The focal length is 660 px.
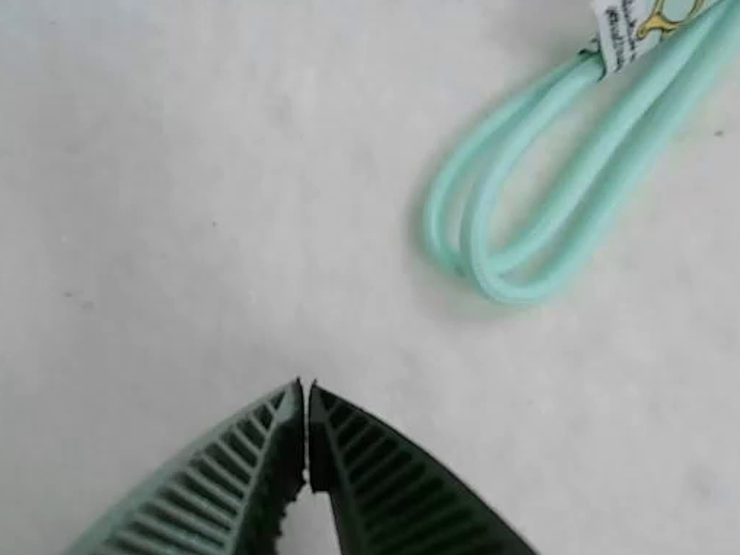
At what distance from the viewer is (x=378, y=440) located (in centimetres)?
11.4

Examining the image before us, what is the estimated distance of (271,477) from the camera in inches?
4.14

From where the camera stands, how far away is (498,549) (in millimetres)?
90

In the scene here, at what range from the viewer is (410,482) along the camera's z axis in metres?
0.104

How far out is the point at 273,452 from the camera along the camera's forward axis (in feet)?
0.358

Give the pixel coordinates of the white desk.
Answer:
(95, 143)
